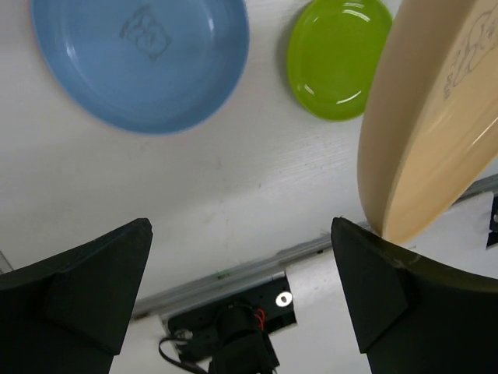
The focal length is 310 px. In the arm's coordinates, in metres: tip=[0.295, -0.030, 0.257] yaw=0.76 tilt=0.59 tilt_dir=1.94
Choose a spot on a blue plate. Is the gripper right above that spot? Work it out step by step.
Blue plate: at (141, 63)
Going straight down, the gripper lands at: (196, 138)
Gap right in the picture ≈ -0.054 m
Gap up in the picture ≈ 0.086 m
Picture right, in the arm's axes = (cos(yaw), sin(yaw)) = (cos(0.76), sin(0.76)) = (0.725, 0.689)
Picture up, in the arm's axes = (-sin(yaw), cos(yaw)) = (-0.689, 0.725)
Move = gap right · picture right + gap up · picture up = -0.054 · (0.725, 0.689) + 0.086 · (-0.689, 0.725) = (-0.098, 0.025) m
Goal = tip + move = (0.295, -0.030) + (-0.098, 0.025) = (0.197, -0.005) m
Distance to move = √((-0.098)² + 0.025²) = 0.101 m
Lined up (within 0.02 m)? 0.101 ≥ 0.02, so no
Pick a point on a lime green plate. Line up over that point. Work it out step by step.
Lime green plate: at (338, 58)
Going straight down, the gripper lands at: (196, 138)
Gap right in the picture ≈ 0.180 m
Gap up in the picture ≈ 0.092 m
Picture right, in the arm's axes = (cos(yaw), sin(yaw)) = (cos(0.76), sin(0.76)) = (0.725, 0.689)
Picture up, in the arm's axes = (-sin(yaw), cos(yaw)) = (-0.689, 0.725)
Move = gap right · picture right + gap up · picture up = 0.180 · (0.725, 0.689) + 0.092 · (-0.689, 0.725) = (0.067, 0.191) m
Goal = tip + move = (0.295, -0.030) + (0.067, 0.191) = (0.362, 0.161) m
Distance to move = √(0.067² + 0.191²) = 0.202 m
Lined up before moving (within 0.02 m)? 0.202 ≥ 0.02, so no
